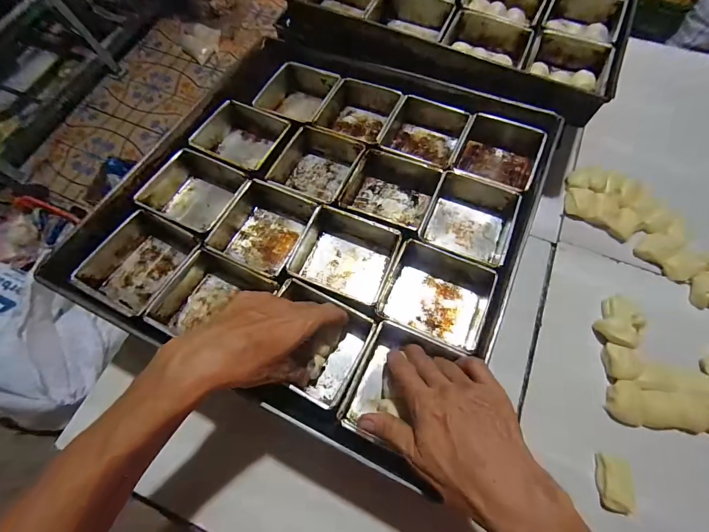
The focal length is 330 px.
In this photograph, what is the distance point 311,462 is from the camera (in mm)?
487

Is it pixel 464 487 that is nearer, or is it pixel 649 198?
pixel 464 487

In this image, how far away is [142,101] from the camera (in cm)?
188.5

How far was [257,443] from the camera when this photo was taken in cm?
47.8

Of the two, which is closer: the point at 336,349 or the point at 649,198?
the point at 336,349

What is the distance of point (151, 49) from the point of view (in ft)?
6.622

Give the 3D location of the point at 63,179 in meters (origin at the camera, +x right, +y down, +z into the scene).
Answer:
(-1.502, -0.448, 1.712)

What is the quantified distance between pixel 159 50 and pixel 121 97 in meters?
0.458

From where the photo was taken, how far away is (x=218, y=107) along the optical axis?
48.3 centimetres

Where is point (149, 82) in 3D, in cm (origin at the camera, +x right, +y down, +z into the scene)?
(-118.2, -105.9, 191.4)

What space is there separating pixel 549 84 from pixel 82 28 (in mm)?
2535

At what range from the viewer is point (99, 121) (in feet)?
5.783

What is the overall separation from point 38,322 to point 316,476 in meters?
1.011

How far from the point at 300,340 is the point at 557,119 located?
0.420 meters

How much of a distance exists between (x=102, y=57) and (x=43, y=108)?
457 millimetres

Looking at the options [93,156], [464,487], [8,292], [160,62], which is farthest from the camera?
[160,62]

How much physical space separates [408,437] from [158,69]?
2.422 m

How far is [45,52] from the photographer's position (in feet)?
6.027

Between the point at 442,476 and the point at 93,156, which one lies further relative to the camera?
the point at 93,156

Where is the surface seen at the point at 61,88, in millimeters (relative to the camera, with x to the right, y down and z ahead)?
(-1647, -999, 1862)

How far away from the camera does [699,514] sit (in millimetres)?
533

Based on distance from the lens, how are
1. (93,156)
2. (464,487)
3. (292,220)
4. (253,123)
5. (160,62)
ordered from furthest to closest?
1. (160,62)
2. (93,156)
3. (253,123)
4. (292,220)
5. (464,487)

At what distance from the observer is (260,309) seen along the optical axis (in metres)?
0.283
